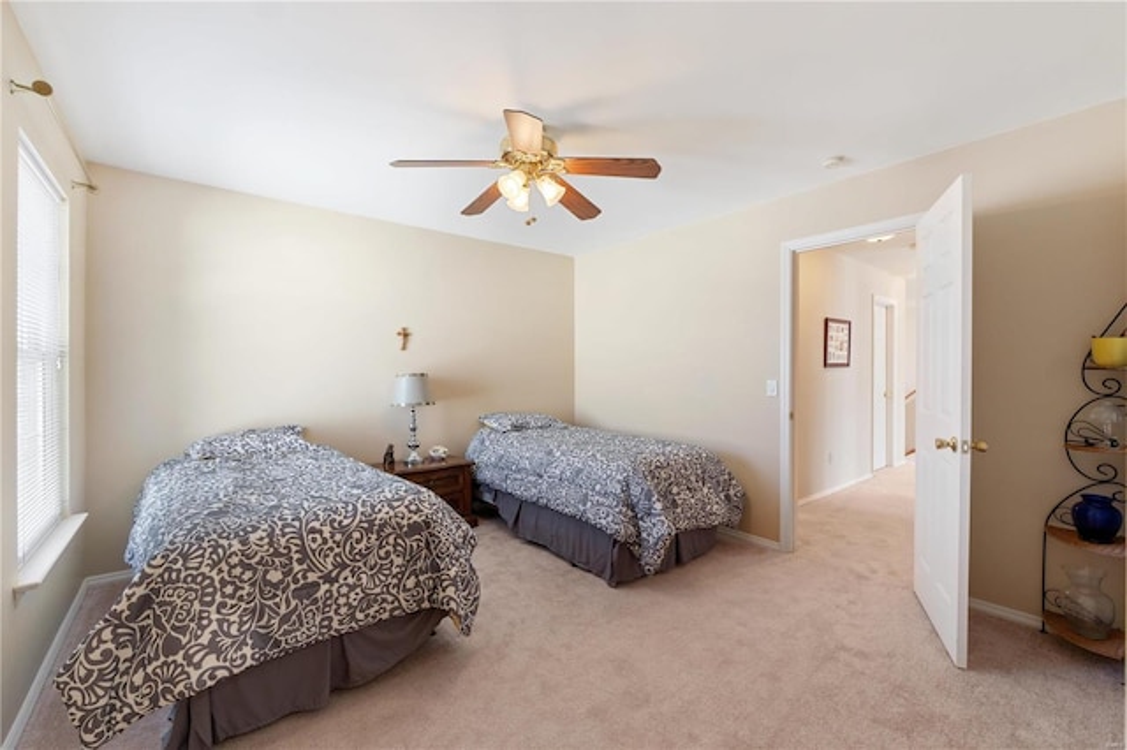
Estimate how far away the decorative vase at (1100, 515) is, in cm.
197.1
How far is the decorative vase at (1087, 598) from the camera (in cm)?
207.8
